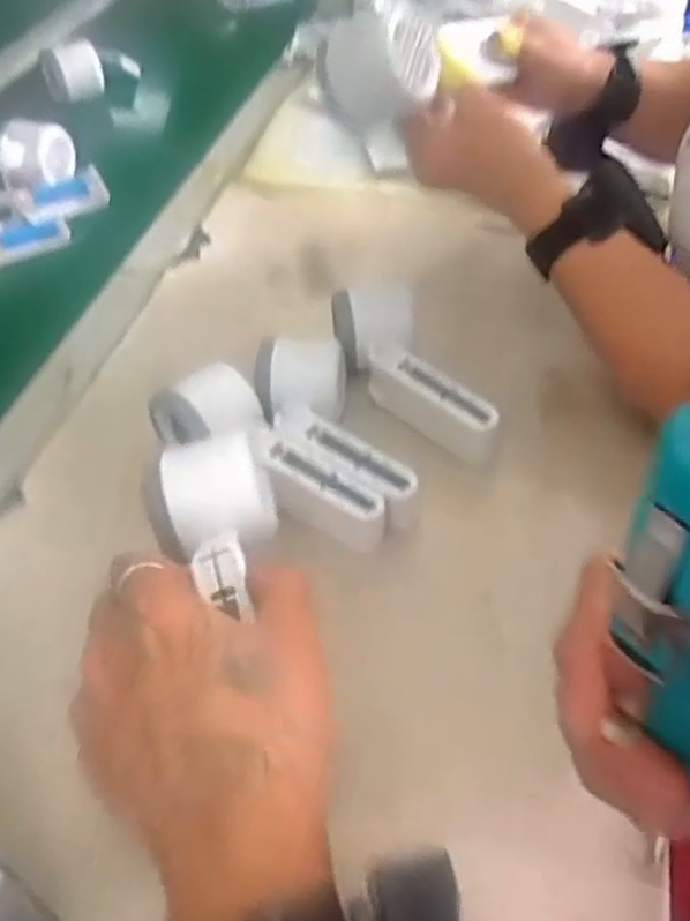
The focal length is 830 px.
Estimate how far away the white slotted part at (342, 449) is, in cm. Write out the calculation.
Opposite edges: (285, 406), (414, 515)
True span: about 10.4 cm
Span in the image = sqrt((414 - 285)^2 + (515 - 406)^2) = 169 px
Depth = focal length * true span / span in the image = 830 * 10.4 / 169 = 51.1 cm
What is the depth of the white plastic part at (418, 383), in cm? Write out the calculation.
Opposite edges: (348, 288), (478, 464)
True span: about 14.8 cm
Span in the image = sqrt((478 - 348)^2 + (464 - 288)^2) = 219 px
Depth = focal length * true span / span in the image = 830 * 14.8 / 219 = 56.1 cm
